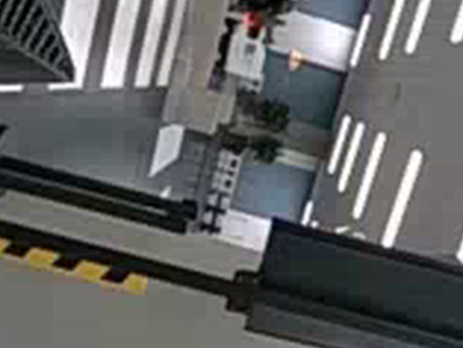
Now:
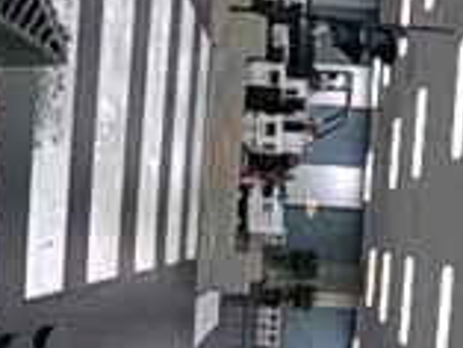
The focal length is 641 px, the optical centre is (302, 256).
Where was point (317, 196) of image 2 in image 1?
[303, 48]
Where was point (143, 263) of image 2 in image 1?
[110, 80]
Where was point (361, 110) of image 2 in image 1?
out of view
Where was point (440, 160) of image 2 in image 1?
[438, 40]
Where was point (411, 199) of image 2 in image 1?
[398, 73]
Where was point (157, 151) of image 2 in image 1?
out of view
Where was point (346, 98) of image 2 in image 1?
out of view
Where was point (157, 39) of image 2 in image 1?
out of view
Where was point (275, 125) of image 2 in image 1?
out of view
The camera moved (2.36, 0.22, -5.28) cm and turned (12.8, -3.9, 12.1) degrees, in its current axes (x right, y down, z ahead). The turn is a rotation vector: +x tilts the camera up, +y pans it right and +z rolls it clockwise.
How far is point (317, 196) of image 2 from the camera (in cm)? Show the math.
In image 1: (303, 48)
Lens distortion: small
With the camera's turn undone = (303, 48) rotated by (-12.8, 3.9, -12.1) degrees = (318, 197)
Shift in x = 318 - 317 = 1 px, too small to triangulate
Depth ~ 1235.9 cm
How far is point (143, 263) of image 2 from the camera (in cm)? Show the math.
In image 1: (110, 80)
Lens distortion: small
With the camera's turn undone = (110, 80) rotated by (-12.8, 3.9, -12.1) degrees = (145, 265)
Shift in x = 145 - 143 = 2 px, too small to triangulate
Depth ~ 426.4 cm
